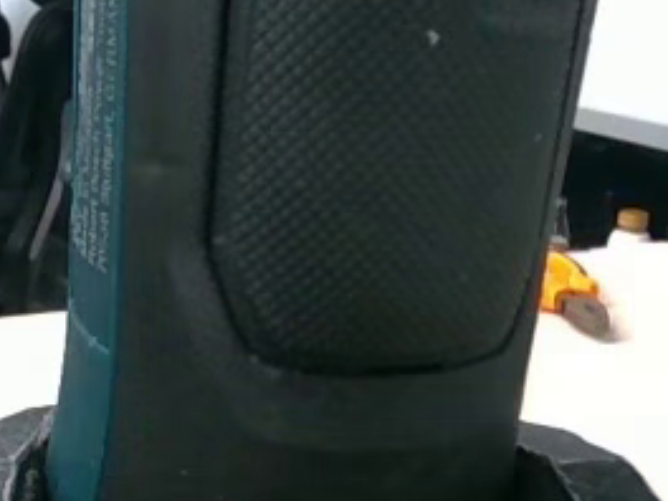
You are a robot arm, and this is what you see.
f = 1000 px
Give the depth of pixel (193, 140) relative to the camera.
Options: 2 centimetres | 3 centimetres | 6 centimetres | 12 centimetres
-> 6 centimetres
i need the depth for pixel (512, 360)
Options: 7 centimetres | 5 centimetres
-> 7 centimetres
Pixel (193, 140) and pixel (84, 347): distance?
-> 2 centimetres.
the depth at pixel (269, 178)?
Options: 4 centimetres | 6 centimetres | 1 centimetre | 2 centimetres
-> 6 centimetres
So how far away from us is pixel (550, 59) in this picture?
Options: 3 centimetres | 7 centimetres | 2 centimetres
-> 7 centimetres
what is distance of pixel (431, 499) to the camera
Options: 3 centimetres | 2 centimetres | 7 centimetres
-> 7 centimetres
